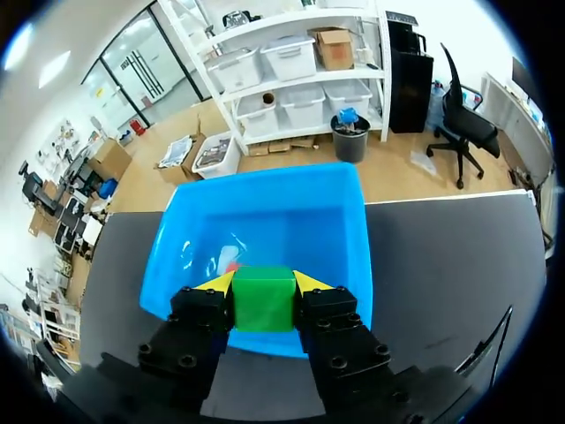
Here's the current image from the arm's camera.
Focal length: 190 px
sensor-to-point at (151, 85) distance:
91.8 inches
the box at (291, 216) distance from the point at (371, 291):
5.6 inches
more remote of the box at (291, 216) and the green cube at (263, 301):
the box
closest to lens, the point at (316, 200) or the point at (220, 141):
the point at (316, 200)
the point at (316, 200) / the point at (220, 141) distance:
58.0 inches
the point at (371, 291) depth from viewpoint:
4.0 inches
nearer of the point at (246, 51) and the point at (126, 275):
the point at (126, 275)
